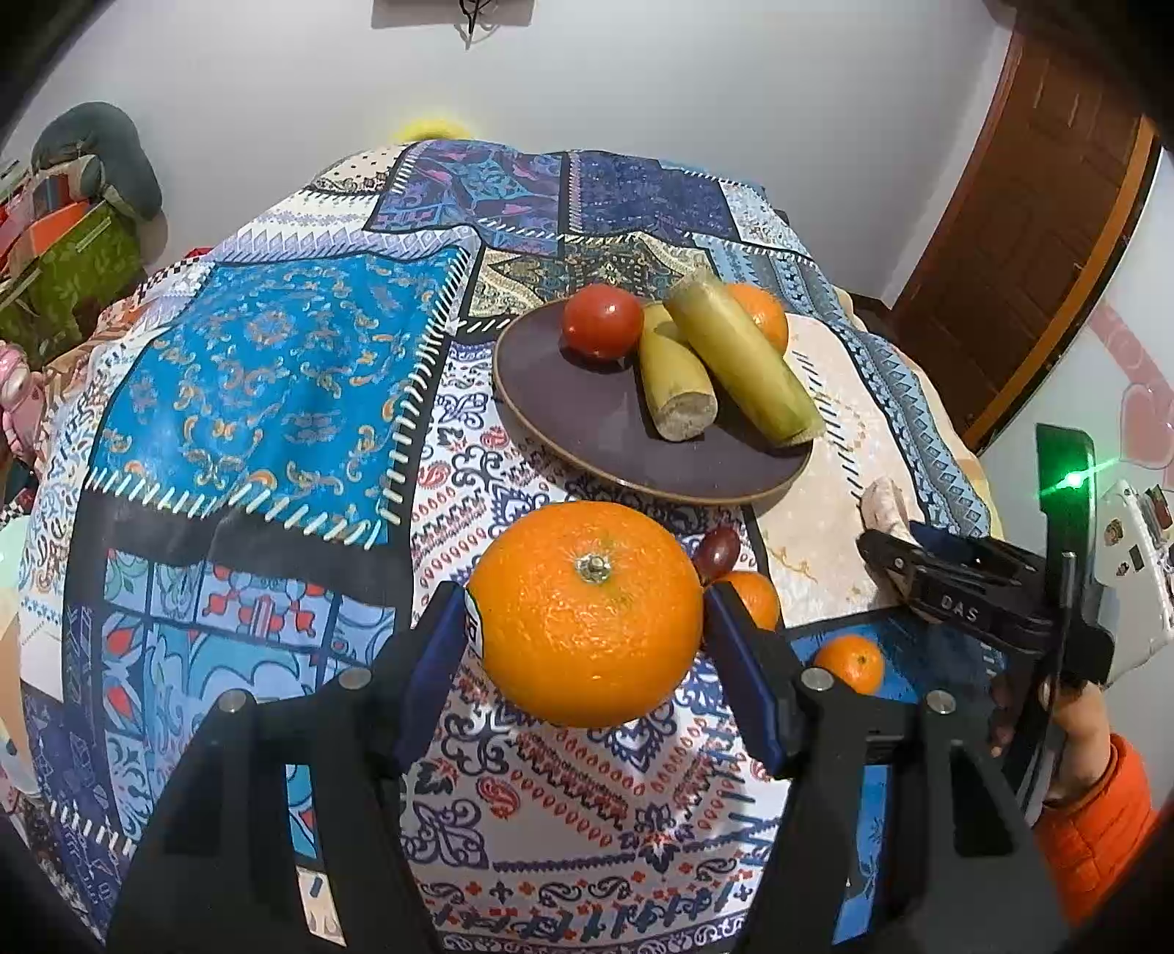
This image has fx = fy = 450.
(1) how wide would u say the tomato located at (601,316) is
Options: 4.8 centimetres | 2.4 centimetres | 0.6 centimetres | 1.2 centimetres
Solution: 4.8 centimetres
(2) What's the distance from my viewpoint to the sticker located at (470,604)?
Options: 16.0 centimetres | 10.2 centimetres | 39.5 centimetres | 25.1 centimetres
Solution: 10.2 centimetres
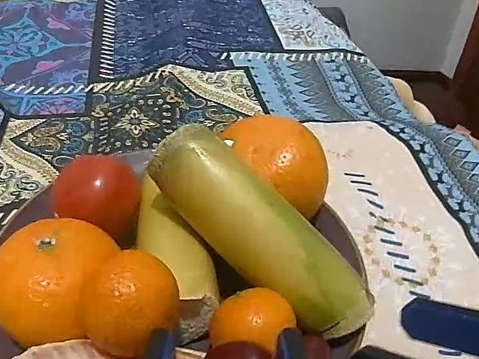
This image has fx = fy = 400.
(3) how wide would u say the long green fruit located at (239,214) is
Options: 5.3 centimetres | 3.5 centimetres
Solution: 3.5 centimetres
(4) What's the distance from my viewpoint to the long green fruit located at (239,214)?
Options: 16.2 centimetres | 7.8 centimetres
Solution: 16.2 centimetres
